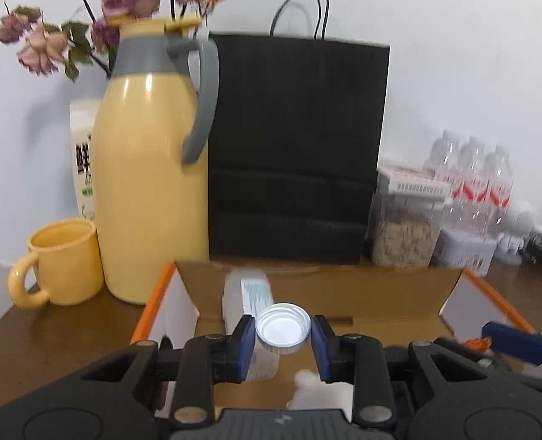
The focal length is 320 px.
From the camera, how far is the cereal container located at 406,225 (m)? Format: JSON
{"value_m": 0.434}
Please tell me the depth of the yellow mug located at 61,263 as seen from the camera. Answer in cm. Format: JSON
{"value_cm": 29.7}
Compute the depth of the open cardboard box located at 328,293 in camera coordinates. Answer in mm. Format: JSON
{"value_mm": 315}
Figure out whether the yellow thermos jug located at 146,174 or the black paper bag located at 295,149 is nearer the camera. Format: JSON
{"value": "yellow thermos jug"}
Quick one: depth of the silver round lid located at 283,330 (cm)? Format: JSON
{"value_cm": 14.6}
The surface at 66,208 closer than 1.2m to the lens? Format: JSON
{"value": true}
